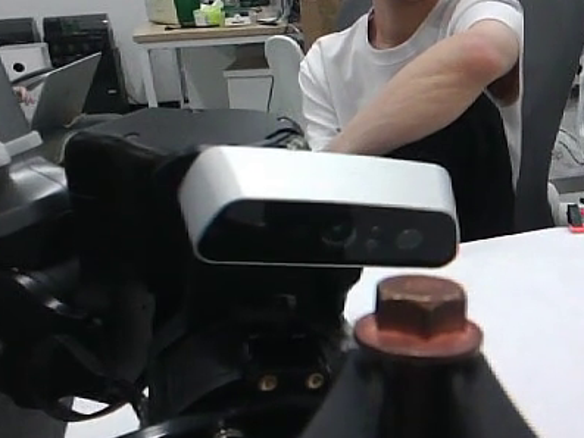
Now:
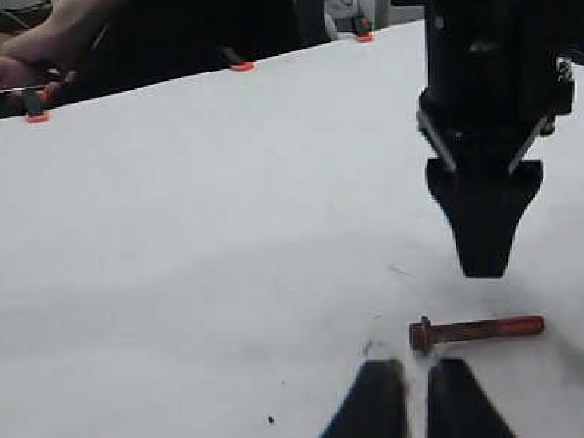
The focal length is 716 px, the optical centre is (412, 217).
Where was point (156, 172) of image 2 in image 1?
hidden
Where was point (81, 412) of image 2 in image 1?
out of view
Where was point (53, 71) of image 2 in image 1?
hidden
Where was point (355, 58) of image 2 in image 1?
[563, 252]
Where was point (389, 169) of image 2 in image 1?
[576, 405]
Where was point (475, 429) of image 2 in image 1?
on the gripper
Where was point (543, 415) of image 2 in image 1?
out of view
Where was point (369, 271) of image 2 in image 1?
out of view
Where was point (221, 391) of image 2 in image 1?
out of view
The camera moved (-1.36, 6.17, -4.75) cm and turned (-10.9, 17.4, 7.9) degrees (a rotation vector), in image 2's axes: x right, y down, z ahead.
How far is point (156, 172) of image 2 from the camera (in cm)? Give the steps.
Match in image 1: hidden, so can't triangulate
Depth by eye ~ 55.3 cm
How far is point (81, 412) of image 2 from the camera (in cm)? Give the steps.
Match in image 1: out of view, so can't triangulate
Depth by eye ~ 35.2 cm
